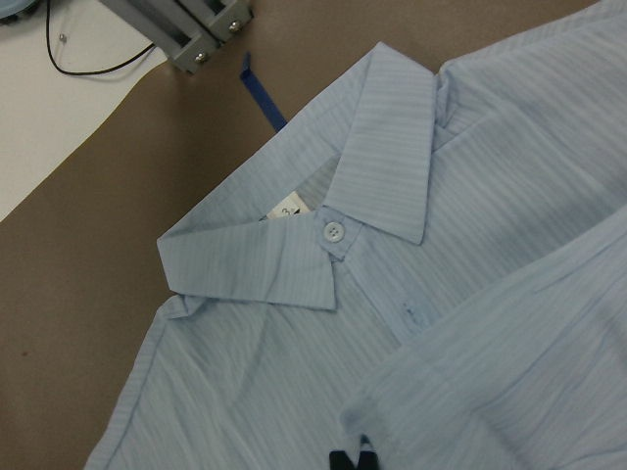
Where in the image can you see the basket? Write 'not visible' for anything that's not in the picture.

not visible

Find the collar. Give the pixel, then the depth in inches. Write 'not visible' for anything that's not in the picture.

(387,147), 11 inches

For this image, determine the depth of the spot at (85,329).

14 inches

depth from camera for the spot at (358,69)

11 inches

